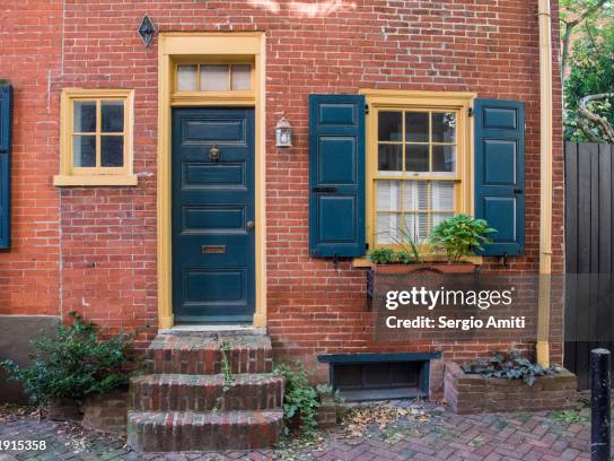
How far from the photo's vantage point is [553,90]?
16.5 ft

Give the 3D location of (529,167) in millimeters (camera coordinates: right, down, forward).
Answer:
(2338, -657, 5011)

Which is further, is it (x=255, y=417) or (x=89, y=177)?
(x=89, y=177)

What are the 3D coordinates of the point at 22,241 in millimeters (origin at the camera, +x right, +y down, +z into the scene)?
(-2790, 105, 4711)

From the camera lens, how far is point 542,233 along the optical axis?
4.95 m

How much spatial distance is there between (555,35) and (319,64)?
8.43 ft

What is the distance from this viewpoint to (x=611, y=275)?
16.9ft

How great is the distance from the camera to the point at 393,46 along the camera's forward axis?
4.88 m

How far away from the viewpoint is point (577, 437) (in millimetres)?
3992

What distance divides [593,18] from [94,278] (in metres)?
9.81

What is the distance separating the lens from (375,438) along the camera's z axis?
13.2ft

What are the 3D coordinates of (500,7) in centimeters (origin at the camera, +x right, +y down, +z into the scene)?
(202, -232, 498)

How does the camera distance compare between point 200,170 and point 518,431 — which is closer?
point 518,431

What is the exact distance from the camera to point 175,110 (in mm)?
4912

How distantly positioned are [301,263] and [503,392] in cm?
227

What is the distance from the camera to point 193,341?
447 centimetres

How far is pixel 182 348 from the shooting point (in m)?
4.27

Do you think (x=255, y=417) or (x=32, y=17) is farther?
(x=32, y=17)

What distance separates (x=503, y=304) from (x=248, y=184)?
9.54 feet

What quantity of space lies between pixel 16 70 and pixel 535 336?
19.3 ft

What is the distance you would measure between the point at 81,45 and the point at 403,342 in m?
4.35
